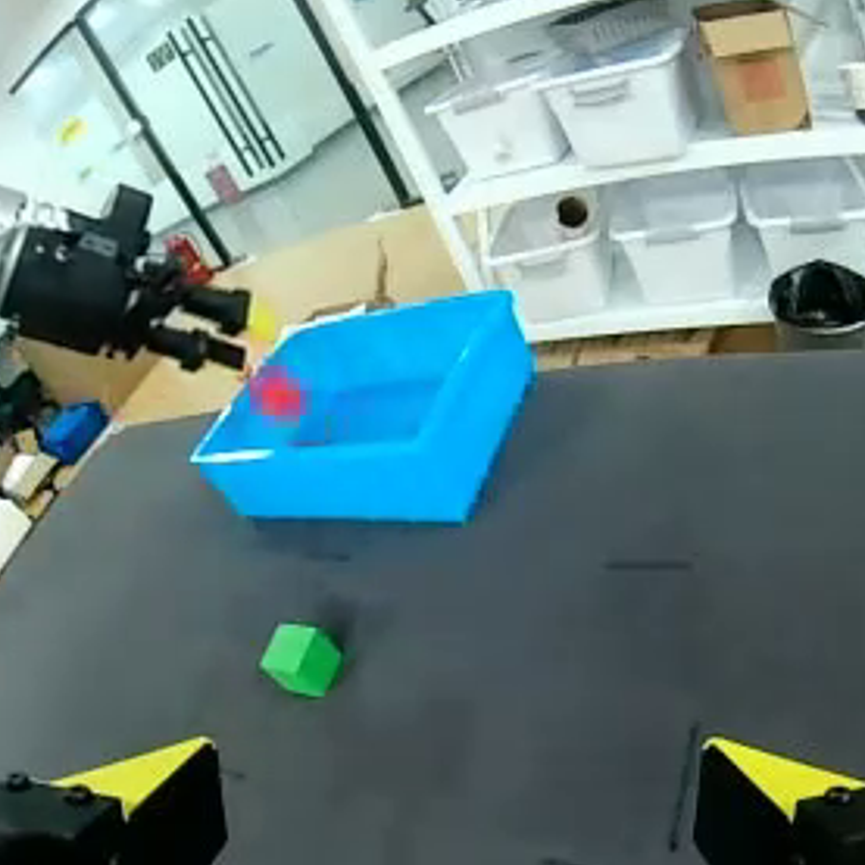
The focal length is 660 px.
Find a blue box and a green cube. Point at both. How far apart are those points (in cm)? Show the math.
Blue box: at (404, 463), depth ≈ 38.4 cm
Green cube: at (304, 657), depth ≈ 35.3 cm
Gap in the image plane ≈ 12.2 cm
Depth gap = 38.4 − 35.3 = 3.1 cm
Distance = √(gap in the image plane² + depth gap²) = √(12.2² + 3.1²) = 12.6 cm
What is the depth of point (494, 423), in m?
0.443
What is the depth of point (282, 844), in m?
0.306
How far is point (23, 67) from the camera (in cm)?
299.5
